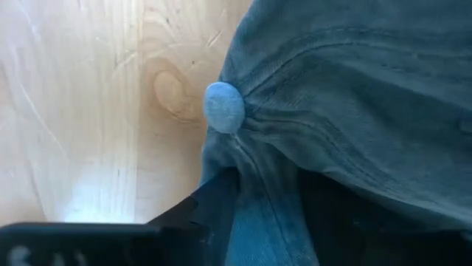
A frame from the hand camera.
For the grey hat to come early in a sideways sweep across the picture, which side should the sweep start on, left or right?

right

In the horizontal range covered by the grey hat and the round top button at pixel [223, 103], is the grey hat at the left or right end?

right

